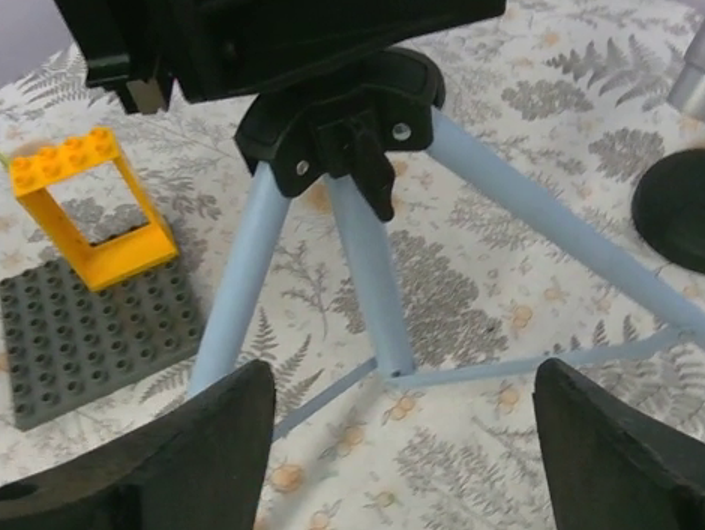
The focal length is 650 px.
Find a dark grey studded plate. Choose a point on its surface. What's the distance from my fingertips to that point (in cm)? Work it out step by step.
Where the fingertips would meet: at (403, 374), depth ≈ 14.9 cm
Dark grey studded plate: at (89, 340), depth ≈ 42.7 cm
Ahead = object depth - fingertip depth = 42.7 - 14.9 = 27.8 cm
Right of the fingertips ≈ -20.9 cm
Down from the fingertips ≈ 1.2 cm
Straight-line distance = √(ahead² + right² + down²) = √(27.8² + (-20.9)² + 1.2²) = 34.8 cm
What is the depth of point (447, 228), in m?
0.465
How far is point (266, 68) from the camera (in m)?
0.160
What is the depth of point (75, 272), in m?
0.433
